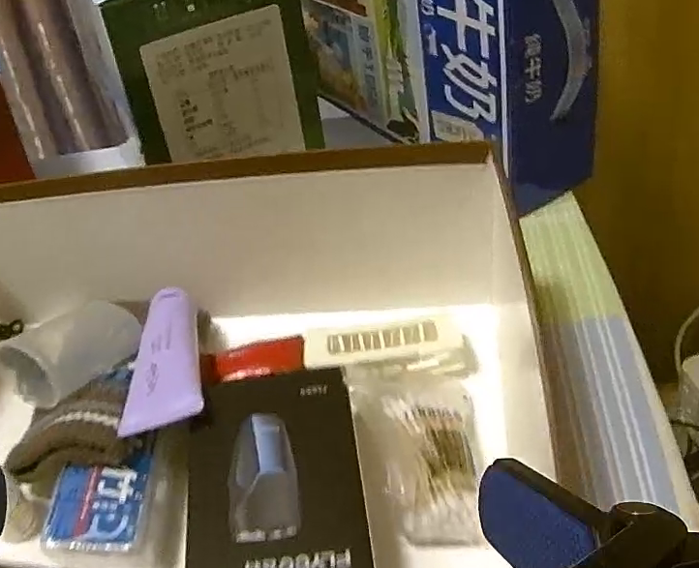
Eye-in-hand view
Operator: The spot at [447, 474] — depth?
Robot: 32.4 cm
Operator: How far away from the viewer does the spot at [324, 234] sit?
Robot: 41.2 cm
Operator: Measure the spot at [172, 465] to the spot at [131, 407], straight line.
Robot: 3.7 cm
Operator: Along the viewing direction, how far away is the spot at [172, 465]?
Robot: 35.2 cm
